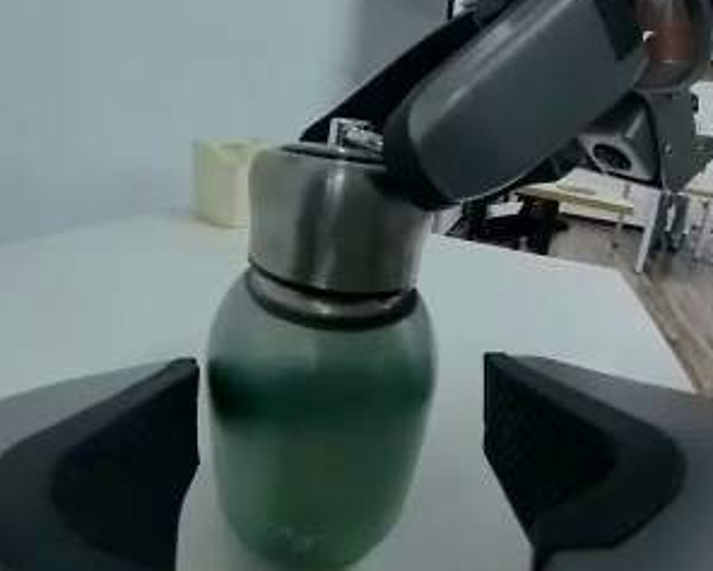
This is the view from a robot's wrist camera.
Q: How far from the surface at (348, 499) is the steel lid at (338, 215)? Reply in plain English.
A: ~9.6 cm
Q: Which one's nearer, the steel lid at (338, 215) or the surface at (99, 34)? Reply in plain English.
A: The steel lid at (338, 215), it seems.
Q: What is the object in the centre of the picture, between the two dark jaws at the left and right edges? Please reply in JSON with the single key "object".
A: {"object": "green bottle with a metallic lid"}
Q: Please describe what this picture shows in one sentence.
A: A green bottle with a metallic lid stands on a white table between the open jaws of a gripper, while another dark grey robotic gripper reaches in from the upper right to the lid.
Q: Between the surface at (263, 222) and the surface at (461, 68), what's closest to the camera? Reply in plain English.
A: the surface at (461, 68)
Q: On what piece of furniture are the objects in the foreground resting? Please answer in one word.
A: Table
